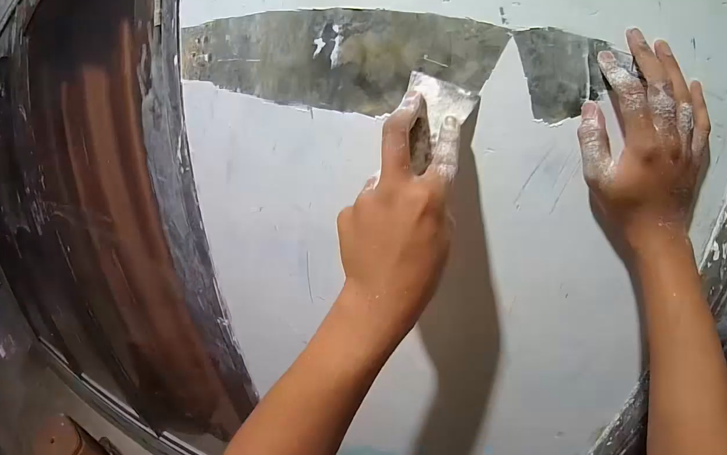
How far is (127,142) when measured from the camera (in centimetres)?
84.3

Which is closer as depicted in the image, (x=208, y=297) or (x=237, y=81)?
(x=237, y=81)

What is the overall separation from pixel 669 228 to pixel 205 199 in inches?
19.00

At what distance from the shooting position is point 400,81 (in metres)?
0.285

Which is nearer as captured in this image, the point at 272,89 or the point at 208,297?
the point at 272,89

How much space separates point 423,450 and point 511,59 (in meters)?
0.567

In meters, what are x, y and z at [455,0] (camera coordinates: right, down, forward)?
(0.064, -0.185, 0.239)

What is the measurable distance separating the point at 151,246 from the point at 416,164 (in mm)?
993

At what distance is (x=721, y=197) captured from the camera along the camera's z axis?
0.661 feet

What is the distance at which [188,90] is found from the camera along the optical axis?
1.188ft

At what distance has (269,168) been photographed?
0.366 m

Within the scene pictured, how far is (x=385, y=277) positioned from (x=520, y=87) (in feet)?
0.600

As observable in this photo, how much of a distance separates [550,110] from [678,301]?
18.0 cm

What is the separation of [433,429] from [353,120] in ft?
1.459

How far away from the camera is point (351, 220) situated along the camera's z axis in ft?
0.852

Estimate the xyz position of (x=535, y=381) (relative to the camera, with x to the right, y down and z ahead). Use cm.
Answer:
(20.5, 18.2, 36.5)

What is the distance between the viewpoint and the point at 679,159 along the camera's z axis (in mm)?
186

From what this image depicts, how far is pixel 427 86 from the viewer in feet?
0.902

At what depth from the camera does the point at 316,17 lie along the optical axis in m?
0.281

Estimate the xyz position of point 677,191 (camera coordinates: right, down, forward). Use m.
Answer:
(0.235, -0.038, 0.194)
